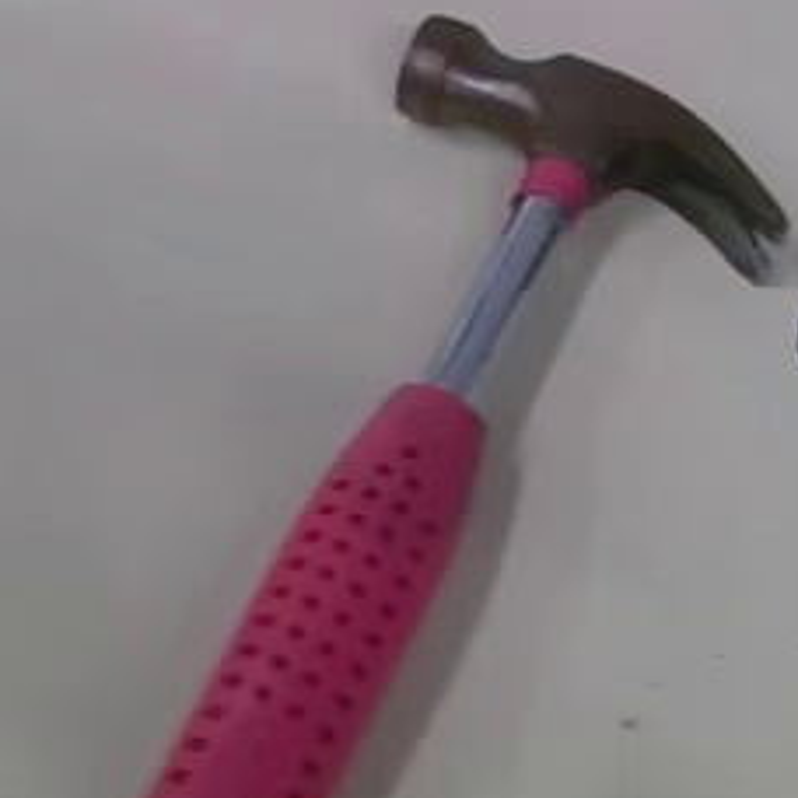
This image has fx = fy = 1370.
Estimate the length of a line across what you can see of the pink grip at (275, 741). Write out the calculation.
Actual size ≈ 1.9 cm
Opposite edges: (201, 698), (340, 780)
Apparent size = √((340 - 201)² + (780 - 698)²) = 161 px
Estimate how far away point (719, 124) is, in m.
0.238
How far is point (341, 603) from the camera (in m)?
0.173
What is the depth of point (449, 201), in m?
0.232
